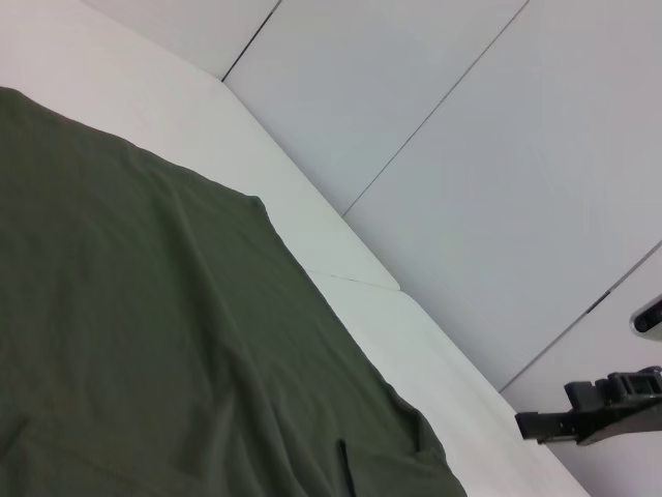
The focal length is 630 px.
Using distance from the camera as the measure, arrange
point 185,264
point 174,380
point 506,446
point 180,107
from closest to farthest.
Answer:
1. point 174,380
2. point 185,264
3. point 506,446
4. point 180,107

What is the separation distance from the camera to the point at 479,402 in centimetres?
79.4

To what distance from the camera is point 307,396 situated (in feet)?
1.62

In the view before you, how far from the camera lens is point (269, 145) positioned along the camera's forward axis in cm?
108.7

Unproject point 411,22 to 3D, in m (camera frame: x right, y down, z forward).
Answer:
(0.143, -0.378, 1.040)

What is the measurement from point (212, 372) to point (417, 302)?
22.90 inches

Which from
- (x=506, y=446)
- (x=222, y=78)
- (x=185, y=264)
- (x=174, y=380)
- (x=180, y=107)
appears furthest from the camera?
(x=222, y=78)

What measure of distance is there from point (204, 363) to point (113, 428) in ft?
0.36

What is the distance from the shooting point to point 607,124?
2.873 ft

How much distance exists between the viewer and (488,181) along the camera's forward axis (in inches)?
37.53

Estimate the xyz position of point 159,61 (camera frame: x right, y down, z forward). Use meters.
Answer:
(-0.259, -0.303, 1.005)

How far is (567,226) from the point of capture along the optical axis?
890mm

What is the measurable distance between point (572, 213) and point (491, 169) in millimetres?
135

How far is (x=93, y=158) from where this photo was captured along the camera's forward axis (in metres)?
0.56

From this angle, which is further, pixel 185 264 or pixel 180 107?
pixel 180 107

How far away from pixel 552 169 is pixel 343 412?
0.56 m

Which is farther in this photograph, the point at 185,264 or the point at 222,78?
the point at 222,78

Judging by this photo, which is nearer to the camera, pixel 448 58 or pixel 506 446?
pixel 506 446

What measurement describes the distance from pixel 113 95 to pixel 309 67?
481 mm

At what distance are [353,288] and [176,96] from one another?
1.277 ft

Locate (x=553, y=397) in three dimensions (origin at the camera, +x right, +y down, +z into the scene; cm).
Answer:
(31.8, 20.0, 87.9)

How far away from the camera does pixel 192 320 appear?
0.46 metres

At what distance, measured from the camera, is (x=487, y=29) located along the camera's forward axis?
97.5 centimetres
